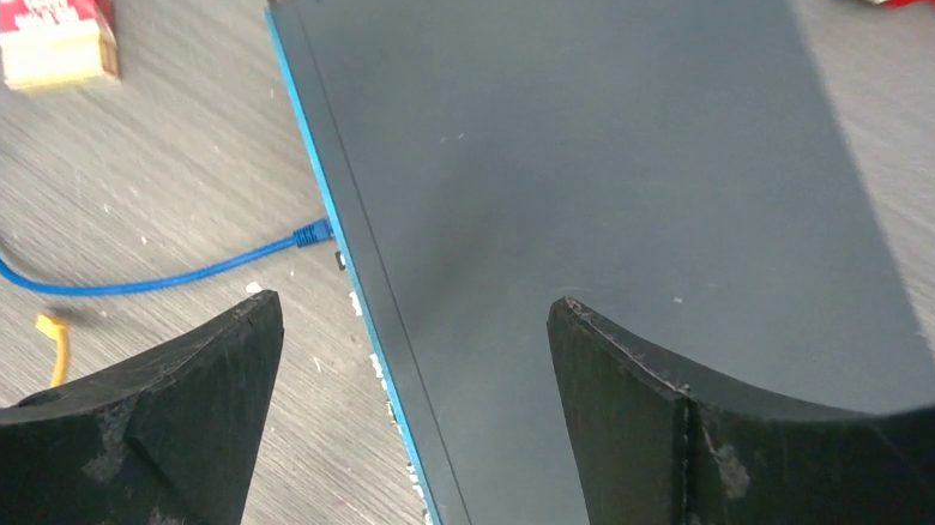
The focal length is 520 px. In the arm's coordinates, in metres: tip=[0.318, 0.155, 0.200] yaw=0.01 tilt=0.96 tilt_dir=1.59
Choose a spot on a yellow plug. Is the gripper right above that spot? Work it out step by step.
Yellow plug: pixel (54, 327)
Spot straight below the gripper: (423, 299)
Error right in the picture ≈ -0.235 m
Error up in the picture ≈ -0.018 m
Picture right, in the arm's axes = (cos(yaw), sin(yaw)) = (cos(0.01), sin(0.01)) = (1.000, 0.010)
Picture up, in the arm's axes = (-sin(yaw), cos(yaw)) = (-0.010, 1.000)
Move = error right × picture right + error up × picture up = -0.235 × (1.000, 0.010) + (-0.018) × (-0.010, 1.000) = (-0.235, -0.020) m
New position = tip + move = (0.318, 0.155) + (-0.235, -0.020) = (0.083, 0.135) m
Distance to move = √((-0.235)² + (-0.020)²) = 0.236 m
Lined up (within 0.02 m)? 0.236 ≥ 0.02, so no
